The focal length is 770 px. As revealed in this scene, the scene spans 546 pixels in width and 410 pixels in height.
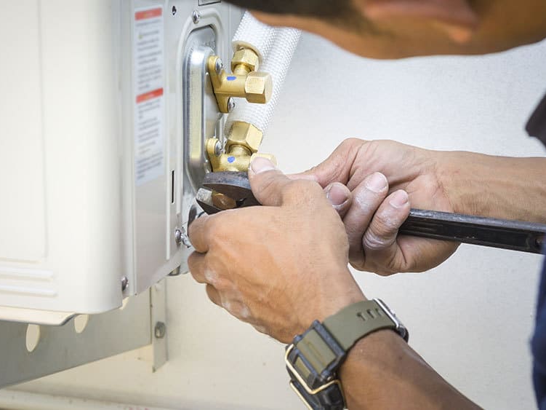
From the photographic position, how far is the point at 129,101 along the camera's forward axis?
55 cm

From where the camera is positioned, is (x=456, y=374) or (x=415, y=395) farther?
(x=456, y=374)

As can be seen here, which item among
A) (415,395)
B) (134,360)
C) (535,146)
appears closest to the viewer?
(415,395)

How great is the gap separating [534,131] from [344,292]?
21 centimetres

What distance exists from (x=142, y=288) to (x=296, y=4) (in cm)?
34

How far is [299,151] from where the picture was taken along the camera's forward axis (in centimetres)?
99

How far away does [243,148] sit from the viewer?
74 cm

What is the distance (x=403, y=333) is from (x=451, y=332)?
1.54 ft

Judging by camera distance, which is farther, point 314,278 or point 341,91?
point 341,91

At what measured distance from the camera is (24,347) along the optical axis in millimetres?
786

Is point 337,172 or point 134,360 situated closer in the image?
point 337,172

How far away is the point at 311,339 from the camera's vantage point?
52 cm

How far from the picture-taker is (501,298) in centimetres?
96

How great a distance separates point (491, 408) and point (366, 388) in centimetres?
57

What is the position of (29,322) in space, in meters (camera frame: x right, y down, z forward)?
(-0.18, 0.09, 0.58)

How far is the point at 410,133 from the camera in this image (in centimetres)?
95

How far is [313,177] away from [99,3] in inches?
12.1

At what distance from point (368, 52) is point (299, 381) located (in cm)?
26

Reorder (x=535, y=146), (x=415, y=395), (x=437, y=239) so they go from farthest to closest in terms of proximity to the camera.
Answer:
(x=535, y=146)
(x=437, y=239)
(x=415, y=395)

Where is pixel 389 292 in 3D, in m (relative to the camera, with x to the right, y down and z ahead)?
(0.15, 0.11, 1.00)

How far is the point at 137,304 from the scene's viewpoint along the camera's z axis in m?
1.04

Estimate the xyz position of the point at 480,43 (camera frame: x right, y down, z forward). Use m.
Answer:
(0.09, -0.07, 0.32)

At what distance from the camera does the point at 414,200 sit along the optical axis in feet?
2.48
